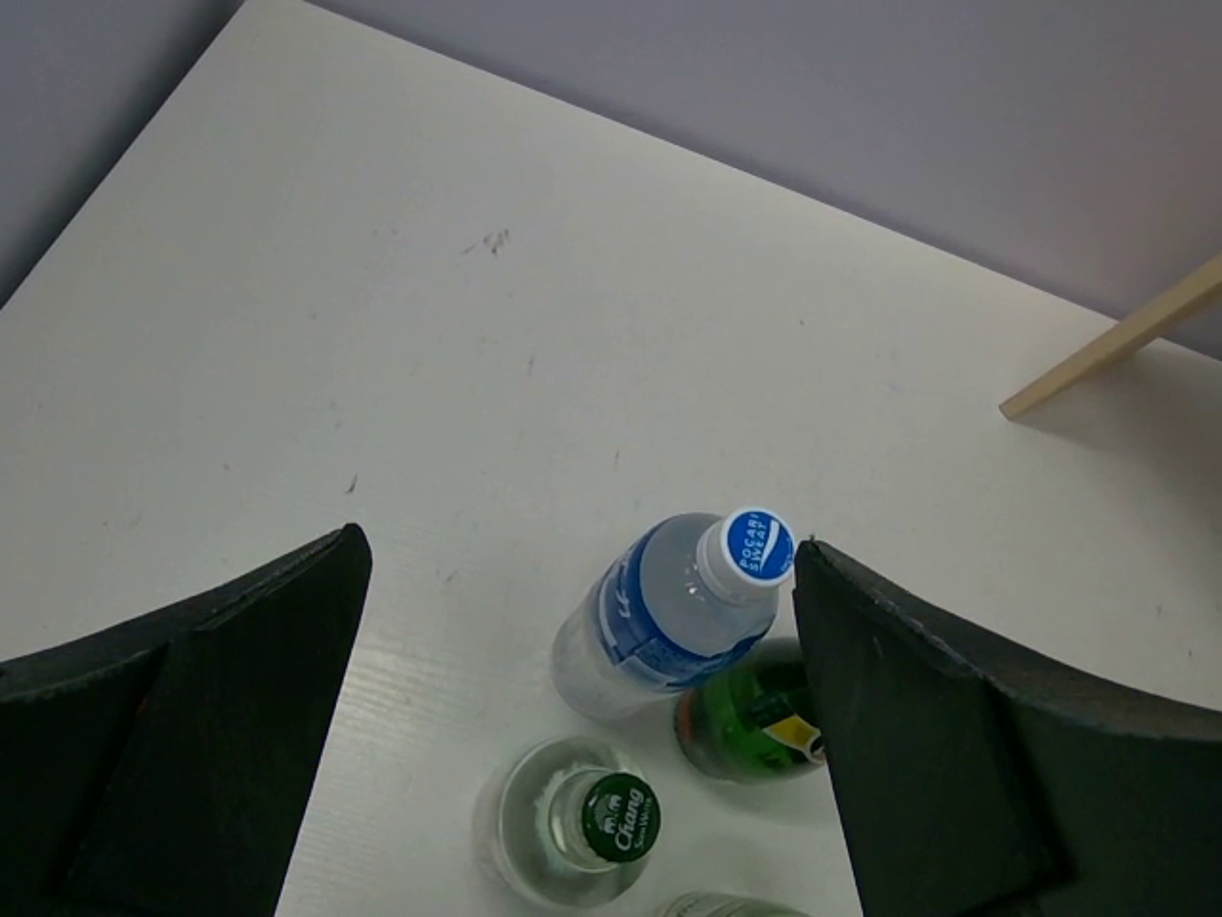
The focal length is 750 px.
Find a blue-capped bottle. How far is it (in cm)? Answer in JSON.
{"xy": [684, 602], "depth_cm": 27.5}
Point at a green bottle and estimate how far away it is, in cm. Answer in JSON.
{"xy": [745, 726], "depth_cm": 34.6}
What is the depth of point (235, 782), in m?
0.099
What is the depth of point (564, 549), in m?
0.455
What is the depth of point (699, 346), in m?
0.553
